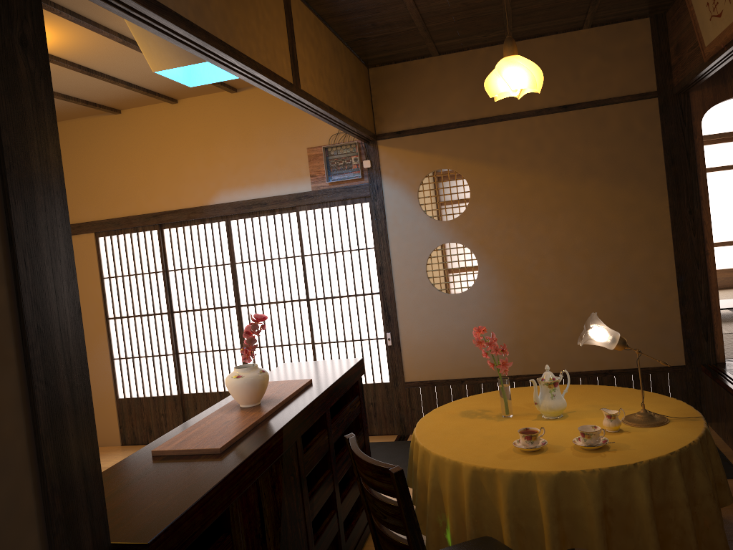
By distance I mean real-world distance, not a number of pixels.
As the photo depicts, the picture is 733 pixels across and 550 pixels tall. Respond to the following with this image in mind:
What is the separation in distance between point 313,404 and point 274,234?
5.01 metres

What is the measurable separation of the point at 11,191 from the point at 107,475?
112cm

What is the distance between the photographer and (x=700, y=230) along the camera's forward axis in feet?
15.3

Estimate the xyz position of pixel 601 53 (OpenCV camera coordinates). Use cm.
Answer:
(177, -153, 477)

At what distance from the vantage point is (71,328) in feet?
4.96

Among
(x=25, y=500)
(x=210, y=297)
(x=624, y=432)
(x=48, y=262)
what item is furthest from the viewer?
(x=210, y=297)

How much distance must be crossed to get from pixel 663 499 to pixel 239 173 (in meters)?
4.15

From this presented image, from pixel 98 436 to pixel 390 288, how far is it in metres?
3.16

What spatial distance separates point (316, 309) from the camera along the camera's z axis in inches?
290

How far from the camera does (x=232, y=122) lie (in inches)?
216

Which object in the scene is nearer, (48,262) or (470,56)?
(48,262)

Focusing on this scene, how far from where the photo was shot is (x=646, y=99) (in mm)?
4710

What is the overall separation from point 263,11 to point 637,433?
2537mm

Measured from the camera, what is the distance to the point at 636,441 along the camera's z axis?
103 inches

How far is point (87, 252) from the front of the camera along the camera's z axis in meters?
5.90

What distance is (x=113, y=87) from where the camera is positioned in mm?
4995

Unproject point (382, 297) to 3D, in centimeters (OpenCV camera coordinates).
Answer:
(13, 34, 525)

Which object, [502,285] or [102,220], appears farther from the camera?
[102,220]

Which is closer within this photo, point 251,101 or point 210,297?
point 251,101

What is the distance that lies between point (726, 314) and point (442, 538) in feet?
17.1

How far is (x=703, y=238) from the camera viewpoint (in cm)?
466

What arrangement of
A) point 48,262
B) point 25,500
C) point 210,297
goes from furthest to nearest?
point 210,297 → point 48,262 → point 25,500

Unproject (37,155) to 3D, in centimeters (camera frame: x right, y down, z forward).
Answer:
(-76, -23, 146)
